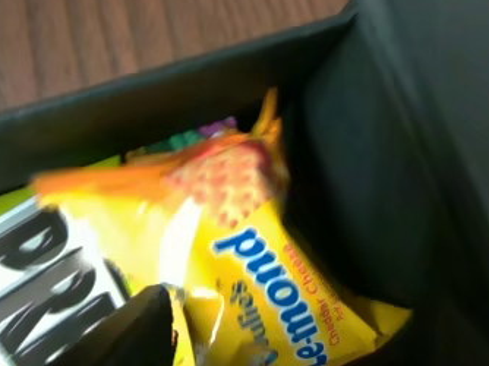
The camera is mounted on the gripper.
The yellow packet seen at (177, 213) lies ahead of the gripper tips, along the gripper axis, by 1.2cm.
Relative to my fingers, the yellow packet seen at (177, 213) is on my left.
